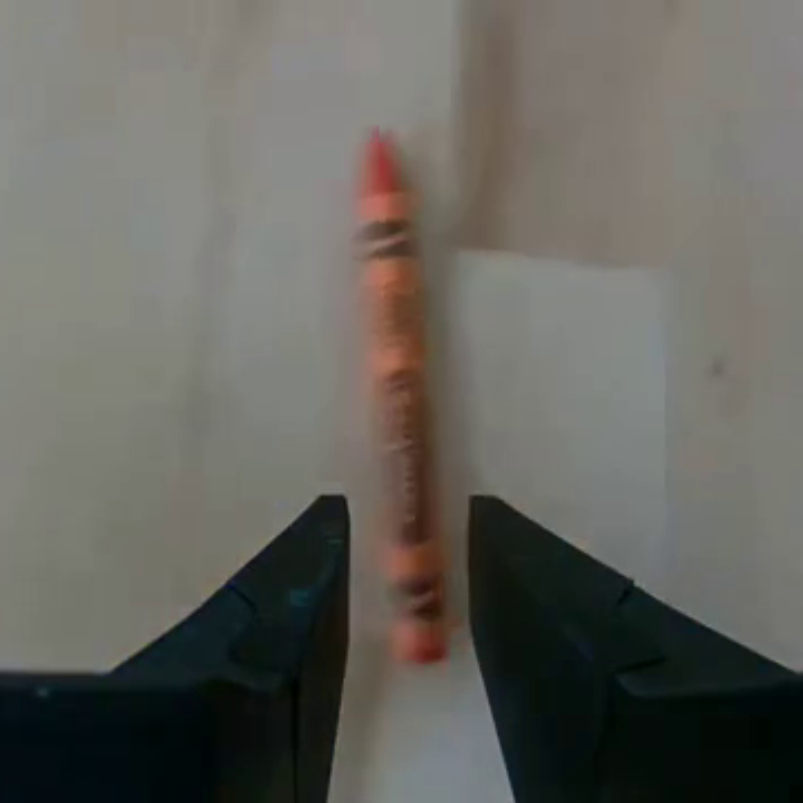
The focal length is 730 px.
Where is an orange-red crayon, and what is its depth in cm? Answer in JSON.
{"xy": [395, 382], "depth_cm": 12.4}
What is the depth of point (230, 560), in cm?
12.2
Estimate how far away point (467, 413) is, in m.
0.130
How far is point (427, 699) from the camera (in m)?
0.125
